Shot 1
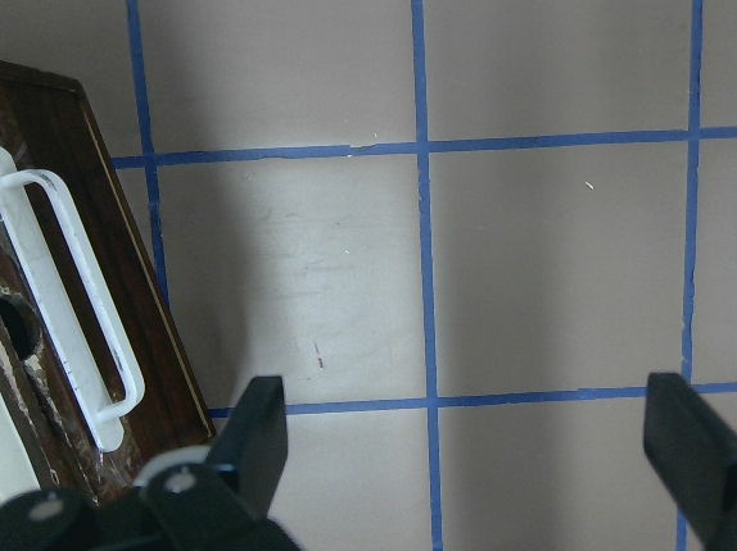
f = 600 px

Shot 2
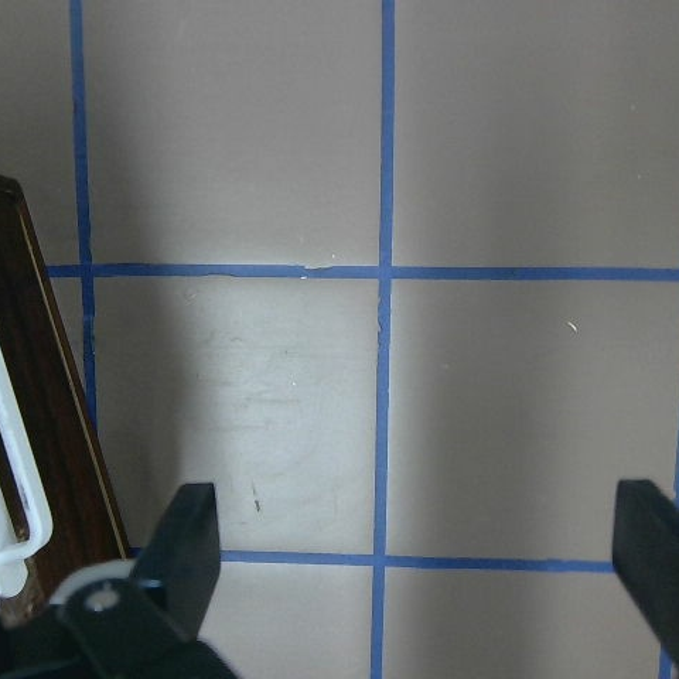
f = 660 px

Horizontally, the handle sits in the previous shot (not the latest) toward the left.
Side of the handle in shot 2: left.
